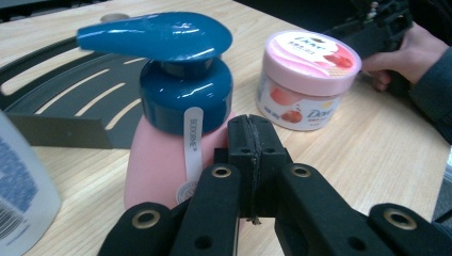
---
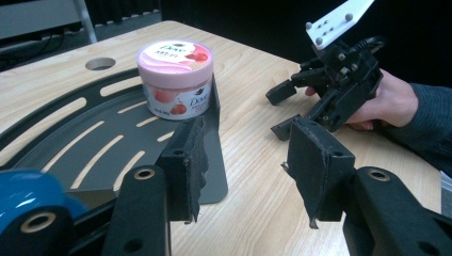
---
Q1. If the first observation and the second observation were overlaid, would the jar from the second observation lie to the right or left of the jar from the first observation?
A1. left

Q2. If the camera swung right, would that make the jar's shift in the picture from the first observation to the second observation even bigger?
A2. yes

